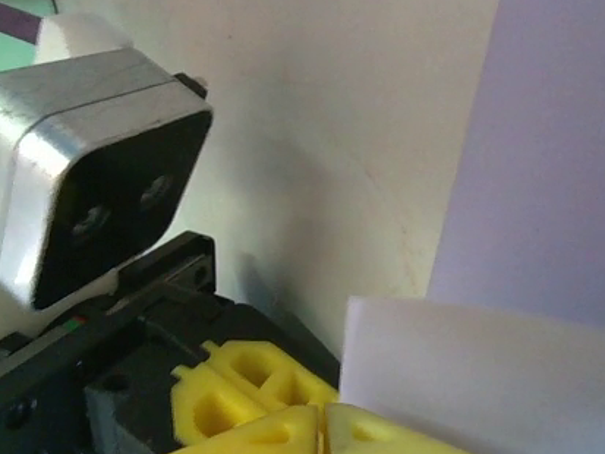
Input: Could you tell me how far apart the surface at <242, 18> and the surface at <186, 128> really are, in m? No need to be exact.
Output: approximately 0.08 m
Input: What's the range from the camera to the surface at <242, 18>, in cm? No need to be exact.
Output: approximately 18 cm
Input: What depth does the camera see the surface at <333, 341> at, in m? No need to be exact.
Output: approximately 0.16 m
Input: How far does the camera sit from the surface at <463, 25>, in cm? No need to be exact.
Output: approximately 11 cm
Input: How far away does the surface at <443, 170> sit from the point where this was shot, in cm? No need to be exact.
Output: approximately 12 cm
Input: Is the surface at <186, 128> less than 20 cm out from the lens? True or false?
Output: true
